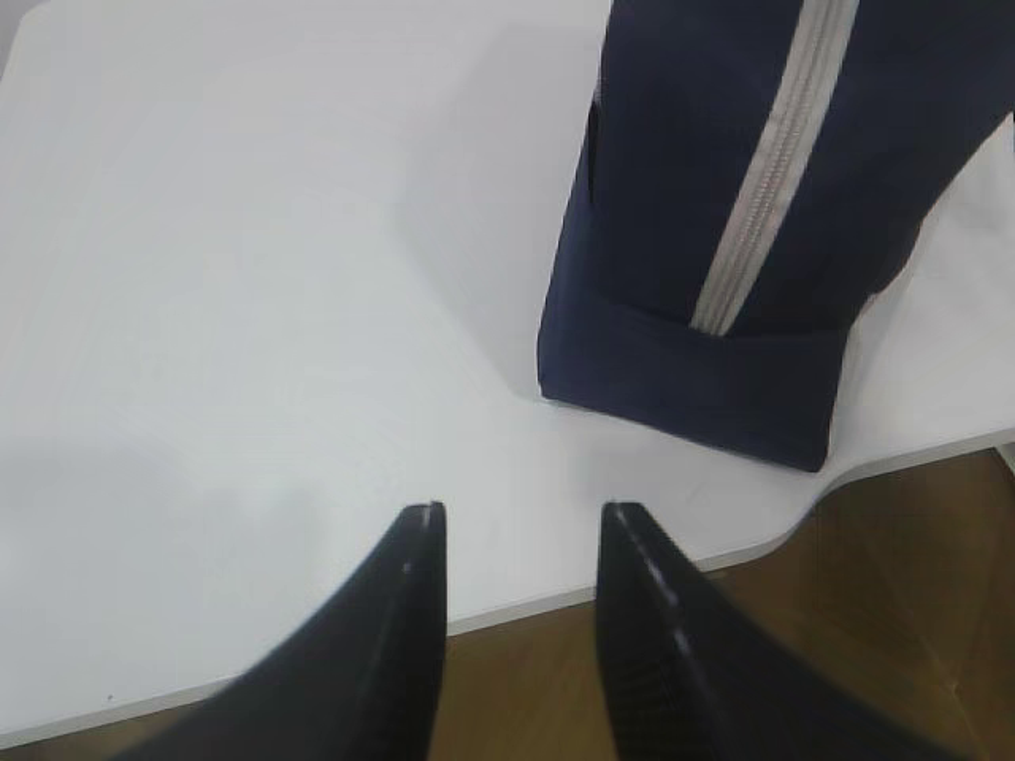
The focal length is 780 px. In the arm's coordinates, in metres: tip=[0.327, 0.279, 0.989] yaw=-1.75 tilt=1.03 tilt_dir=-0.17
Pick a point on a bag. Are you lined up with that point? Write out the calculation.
Bag: at (773, 146)
Going straight down, the gripper lands: below the picture
Gap right in the picture ~ 0.077 m
Gap up in the picture ~ 0.147 m
Picture right, in the arm's axes = (cos(yaw), sin(yaw)) = (cos(-1.75), sin(-1.75)) = (-0.178, -0.984)
Picture up, in the arm's axes = (-sin(yaw), cos(yaw)) = (0.984, -0.178)
Move = gap right * picture right + gap up * picture up = 0.077 * (-0.178, -0.984) + 0.147 * (0.984, -0.178) = (0.131, -0.102) m
Target = tip + move = (0.327, 0.279) + (0.131, -0.102) = (0.458, 0.177) m
Distance to move = sqrt(0.131**2 + (-0.102)**2) = 0.166 m
Lined up (within 0.02 m)? 0.166 >= 0.02, so no
